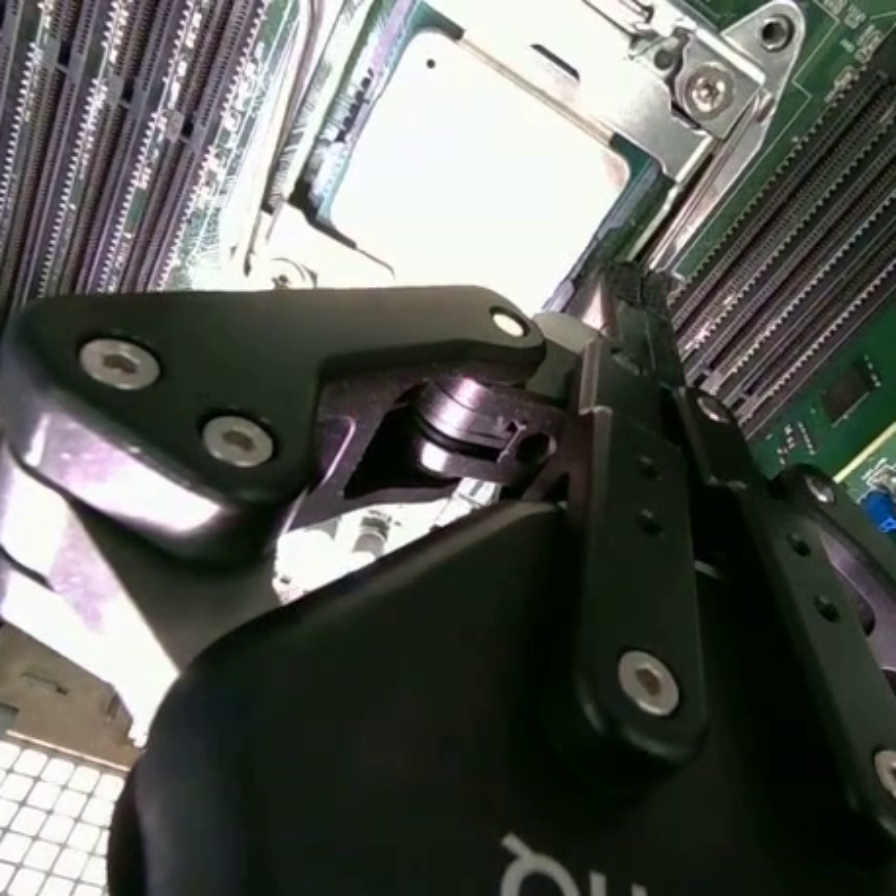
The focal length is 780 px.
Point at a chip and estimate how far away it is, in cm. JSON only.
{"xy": [842, 396], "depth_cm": 14.6}
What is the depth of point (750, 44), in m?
0.125
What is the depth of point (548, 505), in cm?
9.5
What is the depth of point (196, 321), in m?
0.083
